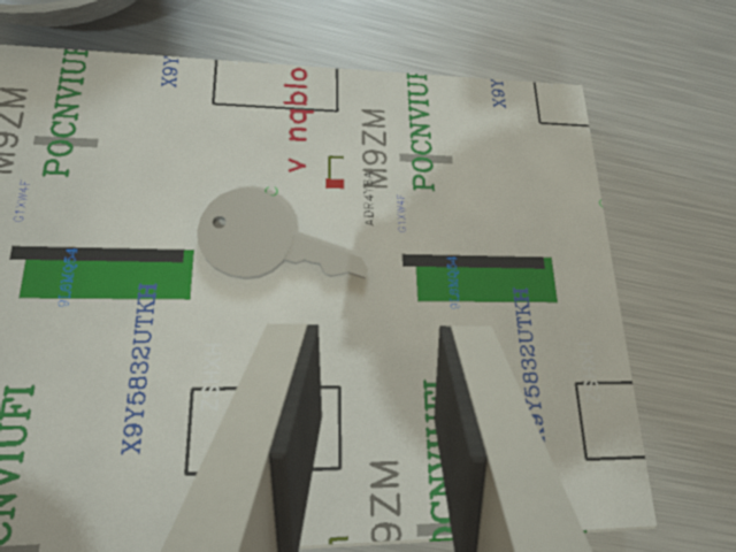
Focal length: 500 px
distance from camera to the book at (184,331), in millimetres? Roughly 142 millimetres.
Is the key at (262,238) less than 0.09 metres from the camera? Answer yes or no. No.
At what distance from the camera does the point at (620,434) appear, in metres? Roughly 0.150 metres.
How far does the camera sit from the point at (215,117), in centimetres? Roughly 16.2 centimetres.
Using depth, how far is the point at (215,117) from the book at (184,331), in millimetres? Roughly 70 millimetres.
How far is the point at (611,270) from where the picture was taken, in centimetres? Roughly 16.5 centimetres.
